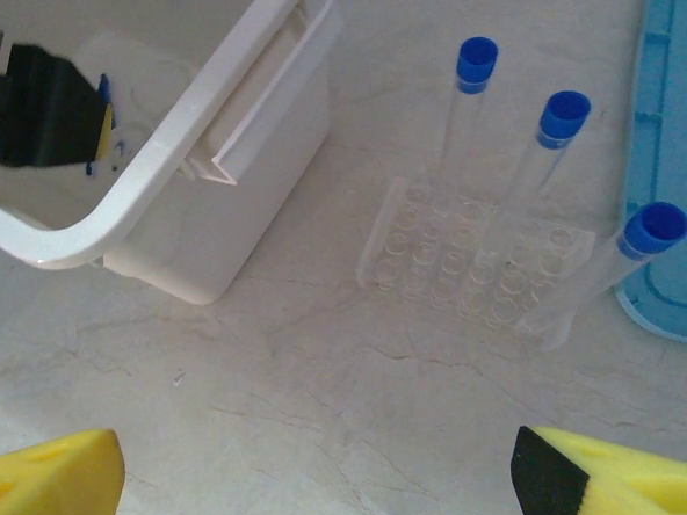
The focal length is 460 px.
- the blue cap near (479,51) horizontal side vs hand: Right
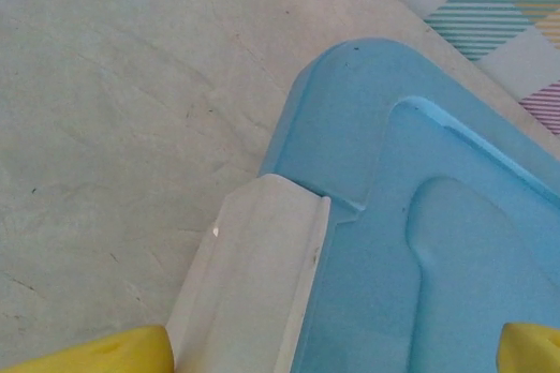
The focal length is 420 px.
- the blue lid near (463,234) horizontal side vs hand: Right
